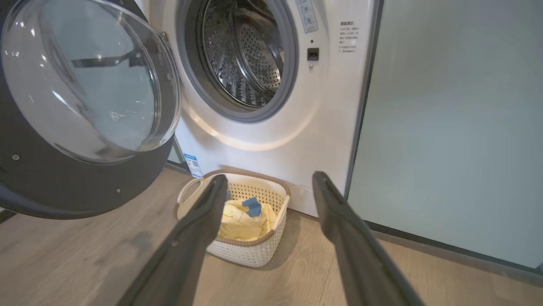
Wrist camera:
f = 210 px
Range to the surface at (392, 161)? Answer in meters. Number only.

0.417

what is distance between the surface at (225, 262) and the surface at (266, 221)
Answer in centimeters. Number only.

15.1

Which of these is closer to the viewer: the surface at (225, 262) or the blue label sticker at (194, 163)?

surface at (225, 262)

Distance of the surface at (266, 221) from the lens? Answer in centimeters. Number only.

58.4

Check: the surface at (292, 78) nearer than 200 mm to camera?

No

